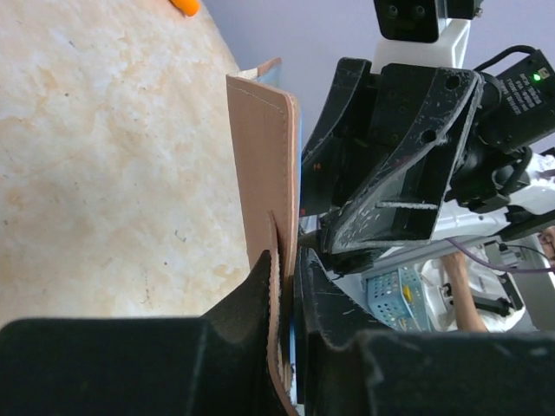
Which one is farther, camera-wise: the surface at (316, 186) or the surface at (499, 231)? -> The surface at (499, 231).
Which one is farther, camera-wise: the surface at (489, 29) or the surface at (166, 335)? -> The surface at (489, 29).
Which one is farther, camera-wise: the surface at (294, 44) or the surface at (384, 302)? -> The surface at (384, 302).
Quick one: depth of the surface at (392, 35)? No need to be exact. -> 24 centimetres.
